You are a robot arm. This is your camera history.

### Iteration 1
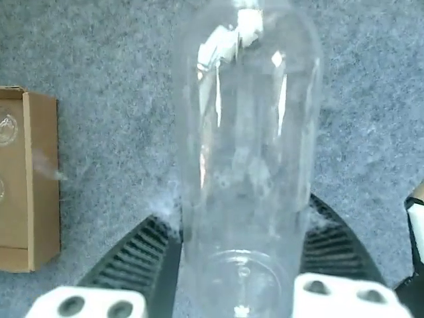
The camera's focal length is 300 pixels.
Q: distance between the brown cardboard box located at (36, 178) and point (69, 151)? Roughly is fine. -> Around 4 centimetres.
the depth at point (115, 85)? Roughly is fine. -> About 28 centimetres.
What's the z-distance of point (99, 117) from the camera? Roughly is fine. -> Maybe 29 centimetres.

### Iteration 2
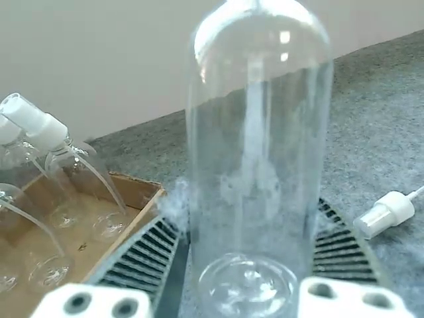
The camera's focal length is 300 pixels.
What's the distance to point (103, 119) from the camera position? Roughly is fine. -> Estimated at 44 centimetres.
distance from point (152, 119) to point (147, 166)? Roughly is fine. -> Roughly 12 centimetres in a straight line.
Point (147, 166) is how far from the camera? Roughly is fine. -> 36 centimetres, roughly.

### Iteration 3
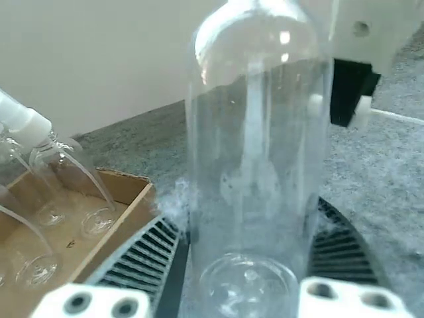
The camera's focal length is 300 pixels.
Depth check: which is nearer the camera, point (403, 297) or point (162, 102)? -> The closer one is point (403, 297).
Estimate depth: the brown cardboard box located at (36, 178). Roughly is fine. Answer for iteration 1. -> Somewhere near 29 centimetres.

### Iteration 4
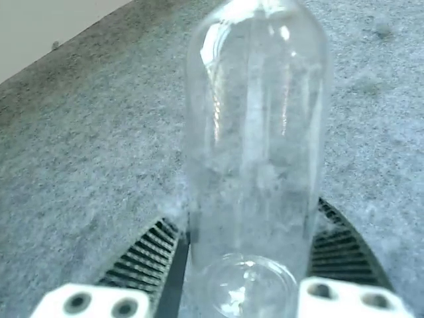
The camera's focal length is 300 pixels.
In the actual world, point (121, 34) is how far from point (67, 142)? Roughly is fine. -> Straight line: 20 centimetres.
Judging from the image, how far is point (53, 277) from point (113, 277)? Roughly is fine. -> Close to 15 centimetres.
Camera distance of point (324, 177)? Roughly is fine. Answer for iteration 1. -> 26 centimetres.

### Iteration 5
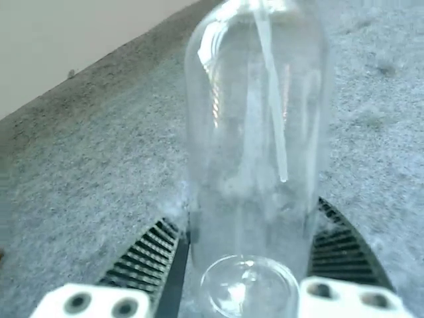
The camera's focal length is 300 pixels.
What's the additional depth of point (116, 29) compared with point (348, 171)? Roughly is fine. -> It's 24 centimetres deeper.

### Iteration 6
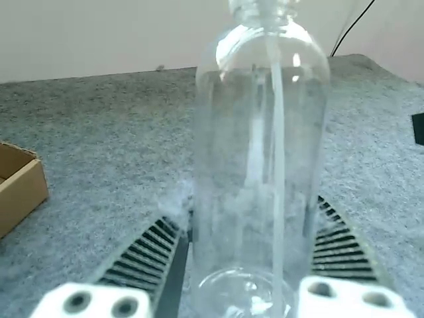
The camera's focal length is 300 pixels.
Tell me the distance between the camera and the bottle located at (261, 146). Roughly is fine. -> Depth: 8 centimetres.
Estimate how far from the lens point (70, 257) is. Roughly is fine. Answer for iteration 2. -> It's 27 centimetres away.
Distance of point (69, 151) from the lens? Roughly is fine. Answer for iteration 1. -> Depth: 29 centimetres.
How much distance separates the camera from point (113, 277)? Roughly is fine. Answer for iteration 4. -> Maybe 9 centimetres.
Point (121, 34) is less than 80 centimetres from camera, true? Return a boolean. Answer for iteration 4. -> true
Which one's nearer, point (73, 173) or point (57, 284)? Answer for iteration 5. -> That would be point (57, 284).
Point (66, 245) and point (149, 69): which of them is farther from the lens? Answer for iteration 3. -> It would be point (149, 69).
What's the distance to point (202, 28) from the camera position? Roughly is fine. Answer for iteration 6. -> Close to 47 centimetres.
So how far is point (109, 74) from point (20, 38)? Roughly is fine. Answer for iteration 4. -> That's roughly 15 centimetres.
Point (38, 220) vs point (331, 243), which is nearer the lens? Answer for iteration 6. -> Should be point (331, 243).
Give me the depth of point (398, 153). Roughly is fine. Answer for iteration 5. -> Estimated at 24 centimetres.
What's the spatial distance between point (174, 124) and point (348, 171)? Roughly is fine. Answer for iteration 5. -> I get 17 centimetres.
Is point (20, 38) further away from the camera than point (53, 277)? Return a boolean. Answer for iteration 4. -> true
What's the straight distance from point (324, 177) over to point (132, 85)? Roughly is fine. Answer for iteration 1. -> About 19 centimetres apart.
